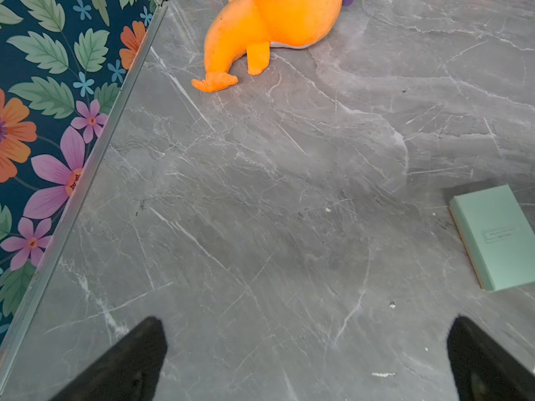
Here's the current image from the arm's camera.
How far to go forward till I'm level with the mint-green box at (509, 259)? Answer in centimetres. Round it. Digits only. 13
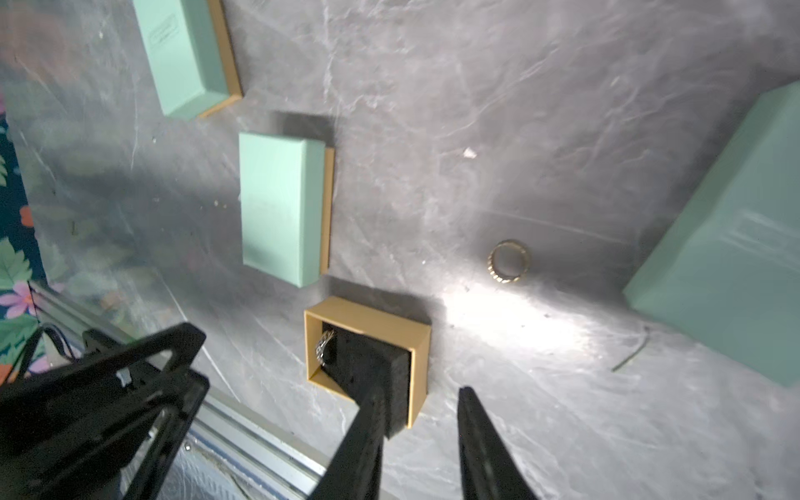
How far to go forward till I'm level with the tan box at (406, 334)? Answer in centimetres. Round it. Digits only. 6
